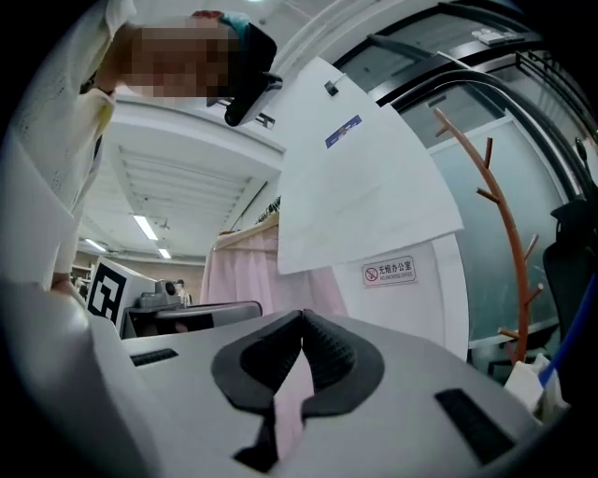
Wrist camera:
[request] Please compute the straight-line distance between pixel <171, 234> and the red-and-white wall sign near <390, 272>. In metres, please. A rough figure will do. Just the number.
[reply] 4.53
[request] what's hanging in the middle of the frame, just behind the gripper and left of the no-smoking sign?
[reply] It's a light pink piece of fabric, like a curtain or garment.
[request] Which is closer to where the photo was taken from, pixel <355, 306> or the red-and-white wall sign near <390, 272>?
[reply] red-and-white wall sign near <390, 272>
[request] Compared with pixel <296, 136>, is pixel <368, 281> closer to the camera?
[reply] Yes
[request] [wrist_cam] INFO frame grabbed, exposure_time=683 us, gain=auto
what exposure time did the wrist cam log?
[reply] The log shows an exposure time of 683 us.
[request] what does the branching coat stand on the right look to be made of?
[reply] It looks like it's made of wood.
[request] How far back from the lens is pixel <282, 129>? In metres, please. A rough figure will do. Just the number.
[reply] 1.62
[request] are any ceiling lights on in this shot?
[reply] Yes, several are lit.
